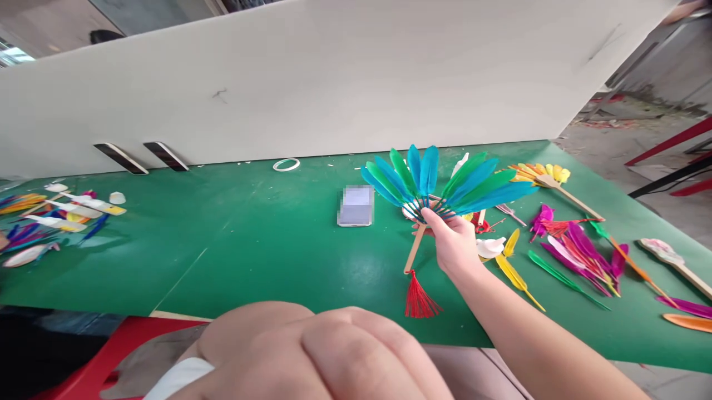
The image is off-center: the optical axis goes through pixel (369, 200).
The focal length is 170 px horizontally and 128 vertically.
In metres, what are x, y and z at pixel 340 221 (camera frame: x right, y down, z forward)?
(-0.065, 0.062, 0.396)

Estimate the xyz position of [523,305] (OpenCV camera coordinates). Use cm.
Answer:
(16.5, 14.8, 18.7)

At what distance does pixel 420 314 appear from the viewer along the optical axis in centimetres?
24.9

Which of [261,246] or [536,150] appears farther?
[536,150]

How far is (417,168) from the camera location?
0.21m

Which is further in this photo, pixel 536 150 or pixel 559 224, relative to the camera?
pixel 536 150

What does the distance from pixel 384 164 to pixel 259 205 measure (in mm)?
408

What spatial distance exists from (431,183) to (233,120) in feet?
2.77

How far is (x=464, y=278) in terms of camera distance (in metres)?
0.20

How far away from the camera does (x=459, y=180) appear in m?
0.21

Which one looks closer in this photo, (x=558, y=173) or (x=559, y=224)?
(x=559, y=224)

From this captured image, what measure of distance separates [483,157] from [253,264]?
1.485ft

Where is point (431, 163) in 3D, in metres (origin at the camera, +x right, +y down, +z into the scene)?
(0.074, -0.059, 0.209)

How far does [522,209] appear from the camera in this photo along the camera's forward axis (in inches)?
14.14

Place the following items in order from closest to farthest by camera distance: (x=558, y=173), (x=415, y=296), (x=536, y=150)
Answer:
(x=415, y=296)
(x=558, y=173)
(x=536, y=150)

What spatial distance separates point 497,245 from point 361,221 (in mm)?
241

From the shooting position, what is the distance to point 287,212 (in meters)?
0.44

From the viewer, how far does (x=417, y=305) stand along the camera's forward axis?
25.7 centimetres

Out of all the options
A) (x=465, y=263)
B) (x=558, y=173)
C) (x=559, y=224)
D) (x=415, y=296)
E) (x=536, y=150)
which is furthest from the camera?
(x=536, y=150)

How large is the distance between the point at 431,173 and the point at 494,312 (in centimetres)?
21.4

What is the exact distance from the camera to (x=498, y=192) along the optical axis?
206 millimetres

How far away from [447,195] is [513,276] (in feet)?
0.69

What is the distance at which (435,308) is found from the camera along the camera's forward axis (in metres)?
0.25
